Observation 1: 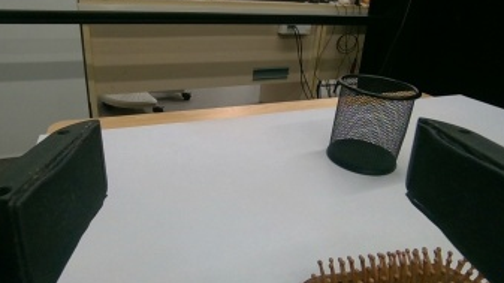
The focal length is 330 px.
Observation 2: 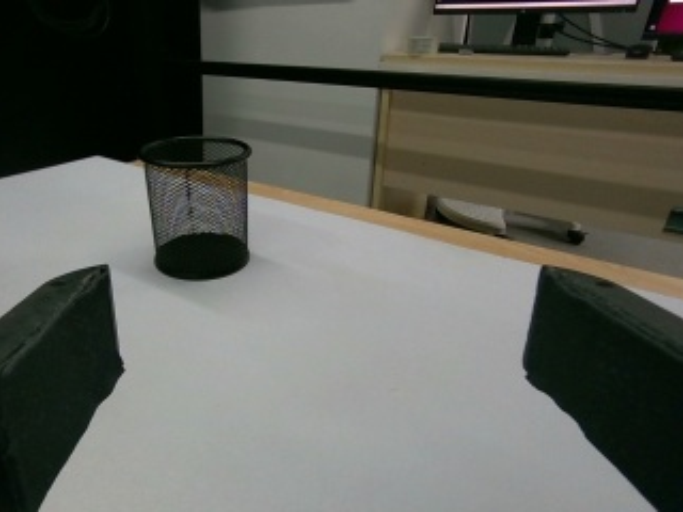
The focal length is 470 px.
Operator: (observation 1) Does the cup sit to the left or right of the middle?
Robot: right
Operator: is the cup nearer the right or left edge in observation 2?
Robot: left
